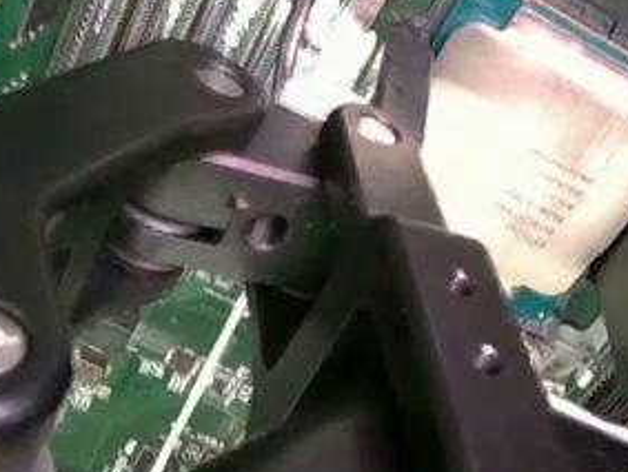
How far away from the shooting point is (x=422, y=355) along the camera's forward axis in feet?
0.246

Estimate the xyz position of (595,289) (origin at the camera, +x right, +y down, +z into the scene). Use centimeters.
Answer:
(5.3, 1.0, 16.0)

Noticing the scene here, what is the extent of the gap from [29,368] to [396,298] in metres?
0.032

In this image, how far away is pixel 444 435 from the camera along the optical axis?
69 millimetres

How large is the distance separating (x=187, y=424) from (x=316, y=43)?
0.097 metres

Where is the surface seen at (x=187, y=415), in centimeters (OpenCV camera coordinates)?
(-2.7, 3.9, 20.2)

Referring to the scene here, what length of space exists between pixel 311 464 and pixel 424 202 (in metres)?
0.037

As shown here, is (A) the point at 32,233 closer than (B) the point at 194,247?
Yes

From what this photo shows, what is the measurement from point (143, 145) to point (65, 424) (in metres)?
0.135

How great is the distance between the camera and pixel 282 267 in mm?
109

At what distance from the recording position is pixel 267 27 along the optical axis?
14.6cm

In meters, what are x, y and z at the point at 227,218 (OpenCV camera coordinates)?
(-0.010, -0.002, 0.104)

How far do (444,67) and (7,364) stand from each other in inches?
3.56

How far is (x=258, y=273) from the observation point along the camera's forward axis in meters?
0.109

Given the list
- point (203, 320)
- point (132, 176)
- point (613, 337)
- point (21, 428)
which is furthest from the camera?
point (203, 320)

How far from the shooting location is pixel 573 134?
138mm

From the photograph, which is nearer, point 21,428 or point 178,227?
point 21,428

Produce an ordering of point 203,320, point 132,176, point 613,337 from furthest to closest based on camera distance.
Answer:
point 203,320 > point 613,337 > point 132,176

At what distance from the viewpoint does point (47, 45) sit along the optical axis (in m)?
0.148

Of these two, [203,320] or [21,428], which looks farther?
[203,320]

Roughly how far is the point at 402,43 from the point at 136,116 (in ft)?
0.177

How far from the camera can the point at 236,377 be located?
0.633ft

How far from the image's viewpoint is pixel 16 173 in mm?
81
